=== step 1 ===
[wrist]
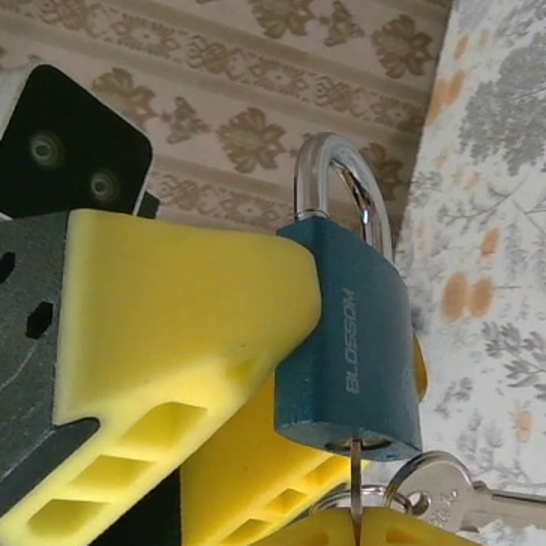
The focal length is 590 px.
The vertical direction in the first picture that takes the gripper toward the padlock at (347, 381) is up.
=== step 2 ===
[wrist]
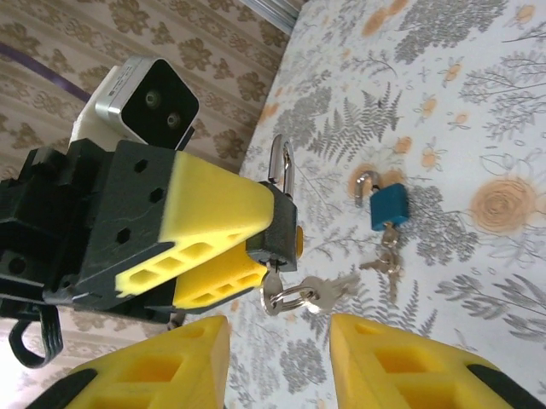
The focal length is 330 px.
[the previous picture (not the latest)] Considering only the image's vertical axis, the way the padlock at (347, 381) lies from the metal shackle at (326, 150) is down.
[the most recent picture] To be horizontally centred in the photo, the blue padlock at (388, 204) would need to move left.
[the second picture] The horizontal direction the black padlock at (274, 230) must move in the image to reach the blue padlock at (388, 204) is right.
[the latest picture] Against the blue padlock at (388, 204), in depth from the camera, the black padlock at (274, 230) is closer.
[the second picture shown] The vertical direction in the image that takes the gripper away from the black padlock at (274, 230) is down.
